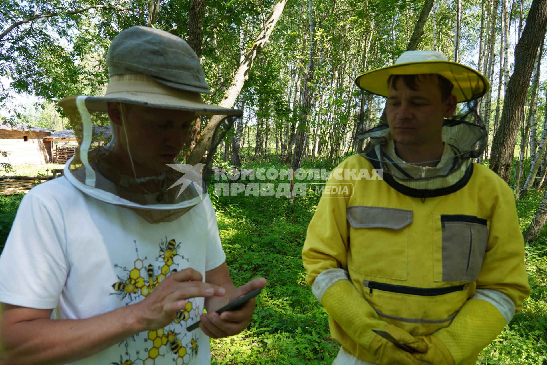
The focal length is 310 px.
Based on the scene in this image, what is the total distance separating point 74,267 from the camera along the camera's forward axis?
0.94m

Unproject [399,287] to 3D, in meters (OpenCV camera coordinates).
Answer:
(0.58, 0.49, 1.43)

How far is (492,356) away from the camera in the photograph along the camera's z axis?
2.99 meters

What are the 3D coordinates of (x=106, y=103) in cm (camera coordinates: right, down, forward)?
(-55, -26, 102)

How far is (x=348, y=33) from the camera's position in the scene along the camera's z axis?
13016 millimetres

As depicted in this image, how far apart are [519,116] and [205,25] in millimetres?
6524

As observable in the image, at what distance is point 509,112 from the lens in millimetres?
5230

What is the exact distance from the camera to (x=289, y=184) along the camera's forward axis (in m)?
9.04

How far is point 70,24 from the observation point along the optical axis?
948 centimetres

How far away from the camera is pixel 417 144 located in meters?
1.62

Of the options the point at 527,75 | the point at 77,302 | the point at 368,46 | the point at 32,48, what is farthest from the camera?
the point at 368,46

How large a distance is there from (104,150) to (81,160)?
0.09 meters

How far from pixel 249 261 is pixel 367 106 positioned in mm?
3672

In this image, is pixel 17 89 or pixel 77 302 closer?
pixel 77 302

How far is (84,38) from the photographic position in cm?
988

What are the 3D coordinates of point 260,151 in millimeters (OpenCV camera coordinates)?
(-1014, -2391, 24016)

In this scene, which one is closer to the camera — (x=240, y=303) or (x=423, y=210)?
(x=240, y=303)

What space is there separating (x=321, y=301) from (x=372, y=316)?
239 millimetres

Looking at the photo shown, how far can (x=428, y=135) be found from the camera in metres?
1.59

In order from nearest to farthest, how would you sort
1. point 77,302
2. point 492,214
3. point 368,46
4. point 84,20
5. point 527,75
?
point 77,302, point 492,214, point 527,75, point 84,20, point 368,46

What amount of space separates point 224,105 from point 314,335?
13.6ft

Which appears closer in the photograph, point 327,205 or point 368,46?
point 327,205

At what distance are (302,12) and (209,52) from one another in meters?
12.5
